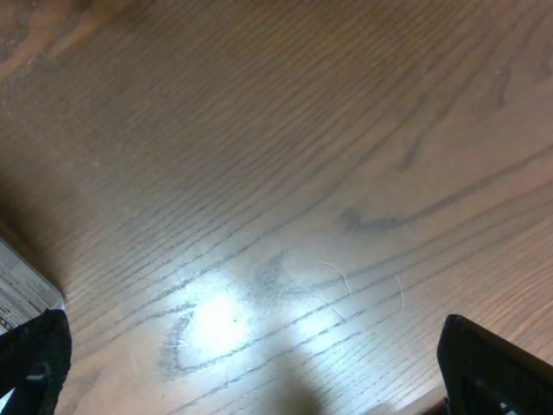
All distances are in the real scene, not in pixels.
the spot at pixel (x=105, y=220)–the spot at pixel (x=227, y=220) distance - 3 in.
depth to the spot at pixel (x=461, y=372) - 3 in.
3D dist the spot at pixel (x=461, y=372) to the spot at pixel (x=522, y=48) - 9 in.
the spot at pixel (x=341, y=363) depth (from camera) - 12 in.
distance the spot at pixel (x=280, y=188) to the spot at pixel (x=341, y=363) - 6 in.
